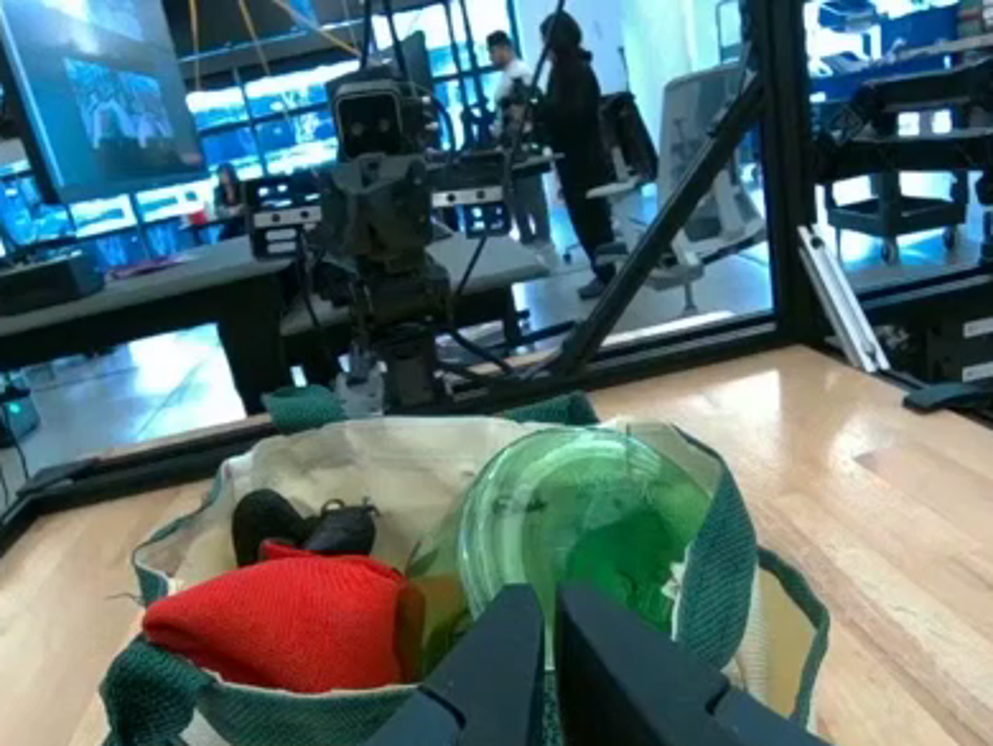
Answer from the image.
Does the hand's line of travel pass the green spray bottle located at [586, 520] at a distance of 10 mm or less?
No
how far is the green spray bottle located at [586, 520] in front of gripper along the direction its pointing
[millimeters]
Roughly 70 mm
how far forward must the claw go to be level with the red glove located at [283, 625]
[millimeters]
Roughly 72 mm
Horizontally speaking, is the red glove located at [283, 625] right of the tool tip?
No
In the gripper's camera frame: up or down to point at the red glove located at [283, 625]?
Down
